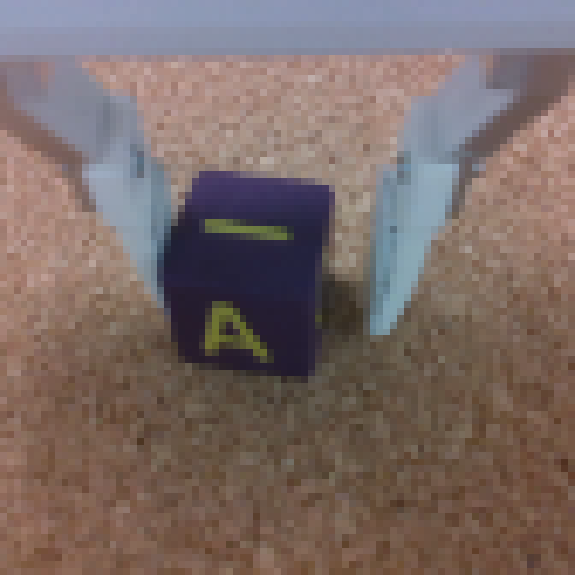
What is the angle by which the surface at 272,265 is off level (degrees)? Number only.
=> 4
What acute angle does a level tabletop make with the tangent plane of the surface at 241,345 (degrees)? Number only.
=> 88
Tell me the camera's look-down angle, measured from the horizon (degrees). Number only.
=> 53
